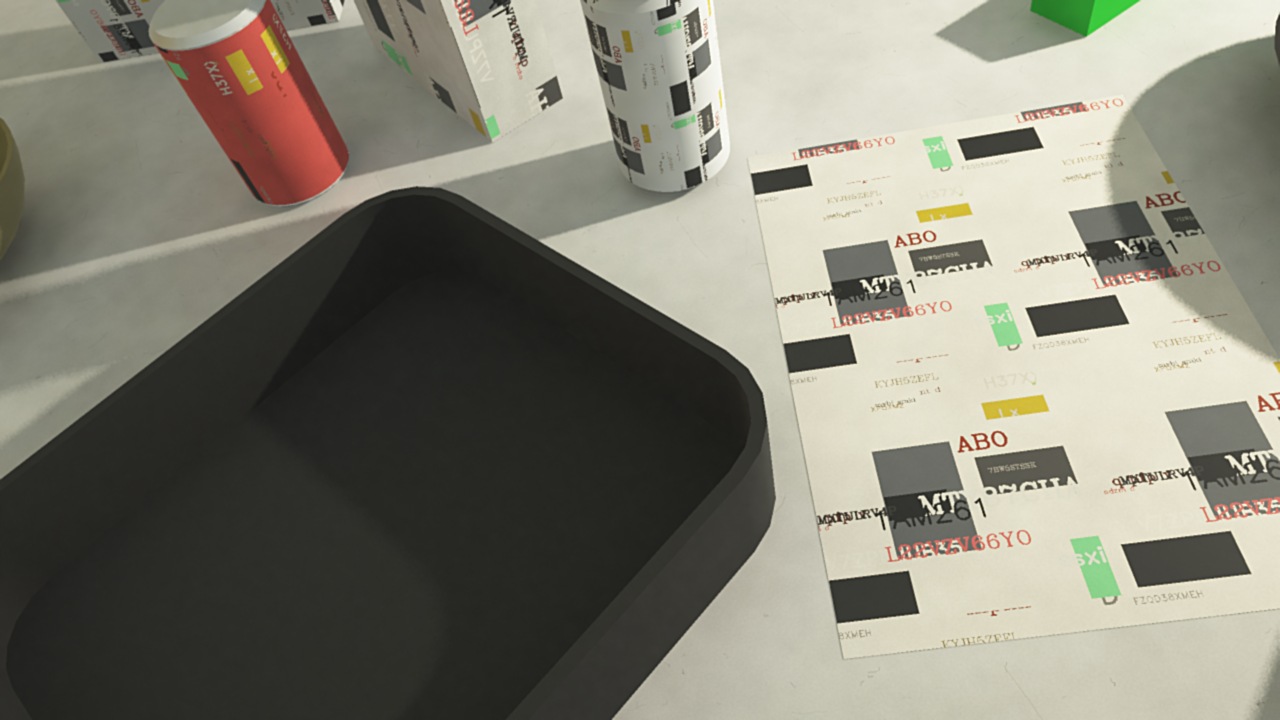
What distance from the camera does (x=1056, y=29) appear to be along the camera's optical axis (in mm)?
579

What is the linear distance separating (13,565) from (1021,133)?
550 mm

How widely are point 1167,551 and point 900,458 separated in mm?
108

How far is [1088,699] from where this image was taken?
349 mm

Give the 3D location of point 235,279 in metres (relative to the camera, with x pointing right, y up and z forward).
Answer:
(-0.238, 0.047, 0.566)

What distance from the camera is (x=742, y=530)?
0.383m

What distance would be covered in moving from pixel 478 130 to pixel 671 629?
363 mm

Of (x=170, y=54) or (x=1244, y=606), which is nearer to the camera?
(x=1244, y=606)

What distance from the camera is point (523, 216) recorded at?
1.828 feet

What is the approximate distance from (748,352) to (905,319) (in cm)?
7.8

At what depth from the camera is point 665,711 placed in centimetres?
37.2

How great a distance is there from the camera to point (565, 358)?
0.483 m

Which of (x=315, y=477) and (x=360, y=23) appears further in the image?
(x=360, y=23)

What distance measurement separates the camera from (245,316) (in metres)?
0.468

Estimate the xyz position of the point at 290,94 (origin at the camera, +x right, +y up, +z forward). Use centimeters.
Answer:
(-20.0, 15.2, 54.8)

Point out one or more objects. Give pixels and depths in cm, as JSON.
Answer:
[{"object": "can", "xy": [253, 95], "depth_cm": 53.3}]

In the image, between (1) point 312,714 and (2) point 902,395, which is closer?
(1) point 312,714

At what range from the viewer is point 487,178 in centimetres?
58.3
